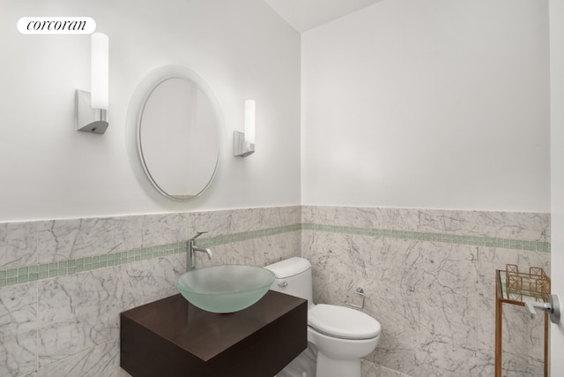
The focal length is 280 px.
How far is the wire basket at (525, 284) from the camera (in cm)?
135.6
